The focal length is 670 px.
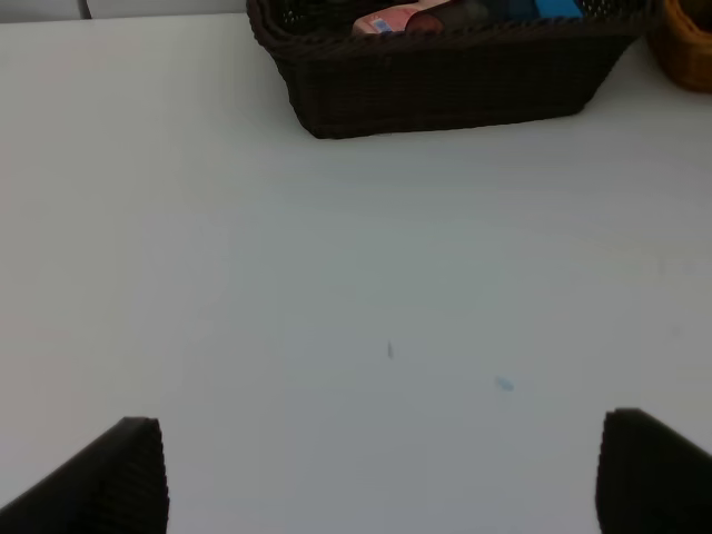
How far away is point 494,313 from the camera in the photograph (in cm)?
43.6

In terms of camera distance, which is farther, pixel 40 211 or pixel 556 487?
pixel 40 211

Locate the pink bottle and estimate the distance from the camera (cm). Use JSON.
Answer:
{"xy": [389, 20], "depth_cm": 58.1}

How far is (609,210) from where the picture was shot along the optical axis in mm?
489

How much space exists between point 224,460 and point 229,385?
45 mm

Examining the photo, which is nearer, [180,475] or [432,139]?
[180,475]

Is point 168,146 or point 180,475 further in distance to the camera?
point 168,146

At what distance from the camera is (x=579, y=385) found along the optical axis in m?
0.407

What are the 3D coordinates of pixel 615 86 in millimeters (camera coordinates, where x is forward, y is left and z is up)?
(572, -219, 149)

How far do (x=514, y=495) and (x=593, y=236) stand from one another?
0.648ft

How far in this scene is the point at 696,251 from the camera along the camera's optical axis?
468 mm

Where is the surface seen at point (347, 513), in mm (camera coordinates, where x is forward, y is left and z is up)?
(360, 4, -132)

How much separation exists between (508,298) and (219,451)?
8.05 inches

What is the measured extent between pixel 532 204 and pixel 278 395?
23.2 centimetres

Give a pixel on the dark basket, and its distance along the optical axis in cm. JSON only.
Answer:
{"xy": [445, 78], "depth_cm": 49.0}

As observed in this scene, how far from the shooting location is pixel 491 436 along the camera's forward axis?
0.386 meters

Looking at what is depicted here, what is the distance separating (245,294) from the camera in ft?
1.450

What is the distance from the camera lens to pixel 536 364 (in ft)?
1.360

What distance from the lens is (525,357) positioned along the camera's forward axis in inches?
16.42

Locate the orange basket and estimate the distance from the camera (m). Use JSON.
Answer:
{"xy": [690, 45], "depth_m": 0.540}
